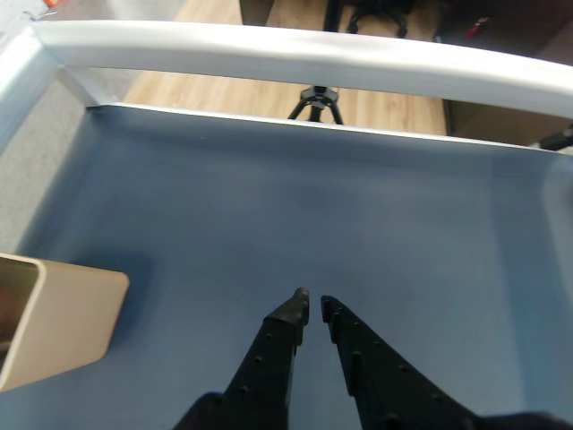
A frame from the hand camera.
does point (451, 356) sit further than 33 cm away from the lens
Nope.

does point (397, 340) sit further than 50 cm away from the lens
Nope.

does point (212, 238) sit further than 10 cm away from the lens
Yep.

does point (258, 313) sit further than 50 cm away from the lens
Nope.

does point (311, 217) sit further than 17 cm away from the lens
Yep.

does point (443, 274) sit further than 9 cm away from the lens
Yep.

